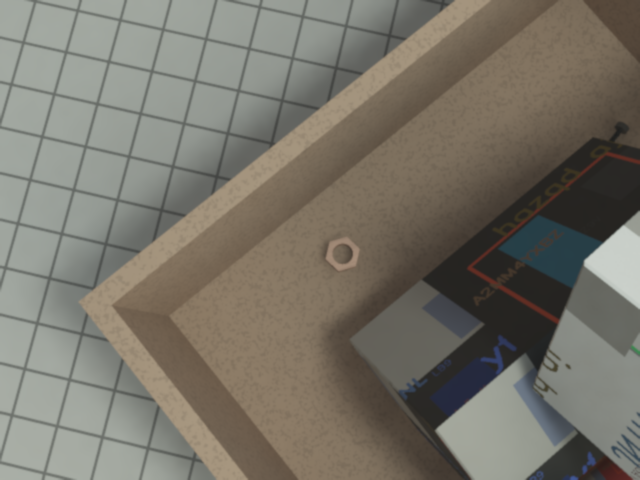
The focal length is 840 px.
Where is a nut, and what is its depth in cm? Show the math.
Location: (342, 243)
Opposite edges: (330, 242), (354, 266)
Size in pixels = √((354 − 330)² + (266 − 242)²) = 34 px
Real size ≈ 1.8 cm
Depth = focal length × real size ÷ size in pixels = 840 × 1.8 ÷ 34 = 44.5 cm
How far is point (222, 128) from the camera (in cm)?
45.4
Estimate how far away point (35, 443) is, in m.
0.434
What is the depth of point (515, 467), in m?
0.327
